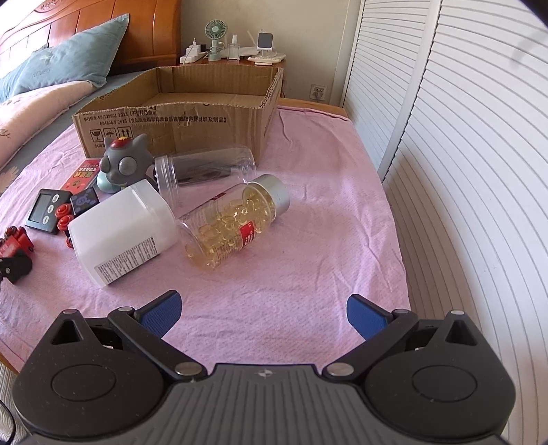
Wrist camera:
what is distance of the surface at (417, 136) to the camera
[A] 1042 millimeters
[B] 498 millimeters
B

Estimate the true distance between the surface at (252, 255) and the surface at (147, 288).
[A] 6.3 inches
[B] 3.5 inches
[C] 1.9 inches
B

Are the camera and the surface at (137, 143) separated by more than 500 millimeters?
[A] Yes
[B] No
B

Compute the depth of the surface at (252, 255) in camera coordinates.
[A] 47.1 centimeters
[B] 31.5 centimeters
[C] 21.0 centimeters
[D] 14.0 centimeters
C

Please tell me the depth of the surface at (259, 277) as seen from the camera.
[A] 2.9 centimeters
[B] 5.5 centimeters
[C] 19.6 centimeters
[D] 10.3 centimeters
C

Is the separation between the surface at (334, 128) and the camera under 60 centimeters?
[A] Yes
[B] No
A

